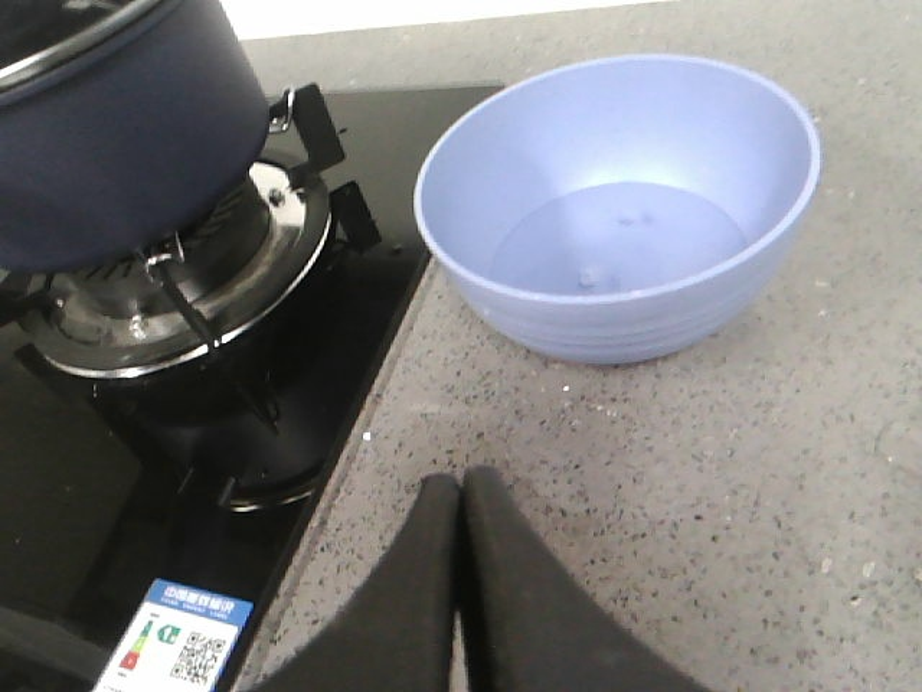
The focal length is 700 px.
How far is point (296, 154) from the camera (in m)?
0.443
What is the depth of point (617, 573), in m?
0.236
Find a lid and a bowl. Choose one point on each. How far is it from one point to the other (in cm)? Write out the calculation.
Lid: pixel (46, 39), depth ≈ 25.8 cm
Bowl: pixel (612, 205), depth ≈ 33.1 cm
Difference in the image plane ≈ 22.6 cm
Depth difference = 33.1 − 25.8 = 7.3 cm
Straight-line distance = √(difference in the image plane² + depth difference²) = √(22.6² + 7.3²) = 23.7 cm
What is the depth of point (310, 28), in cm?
60.1
